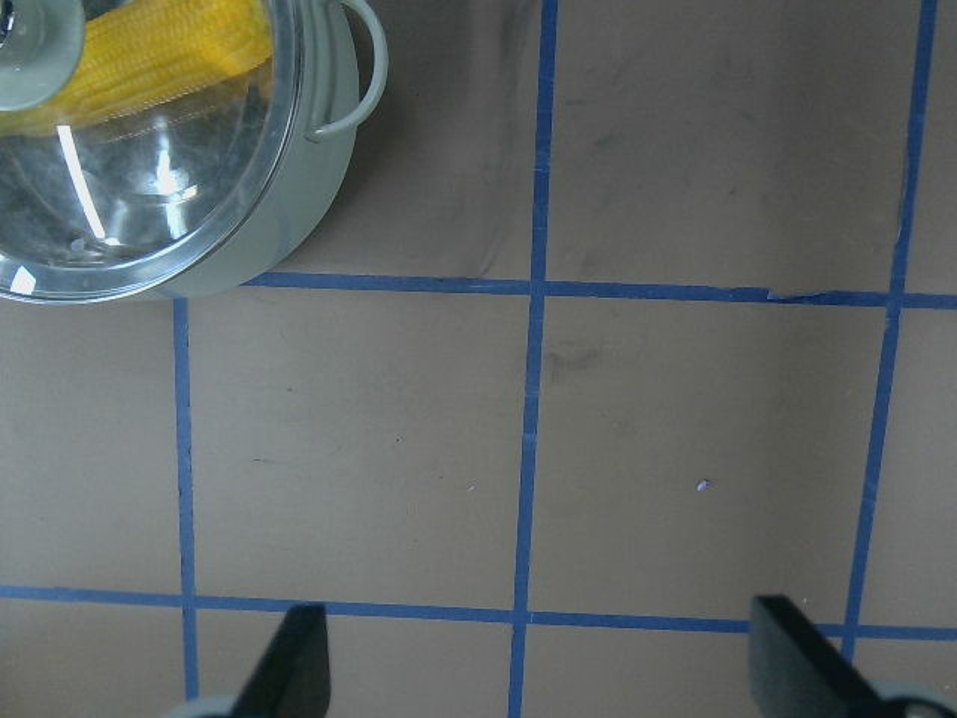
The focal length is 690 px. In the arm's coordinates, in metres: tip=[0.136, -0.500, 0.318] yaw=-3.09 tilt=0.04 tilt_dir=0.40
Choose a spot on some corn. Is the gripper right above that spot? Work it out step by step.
Corn: at (154, 51)
Spot straight below the gripper: (516, 394)
Error right in the picture ≈ -0.186 m
Error up in the picture ≈ 0.200 m
Picture right, in the arm's axes = (cos(yaw), sin(yaw)) = (cos(-3.09), sin(-3.09)) = (-0.999, -0.052)
Picture up, in the arm's axes = (-sin(yaw), cos(yaw)) = (0.052, -0.999)
Move = error right · picture right + error up · picture up = -0.186 · (-0.999, -0.052) + 0.200 · (0.052, -0.999) = (0.196, -0.190) m
Target = tip + move = (0.136, -0.500) + (0.196, -0.190) = (0.332, -0.690) m
Length of the move = √(0.196² + (-0.190)²) = 0.273 m
Lined up (within 0.02 m)? 0.273 ≥ 0.02, so no
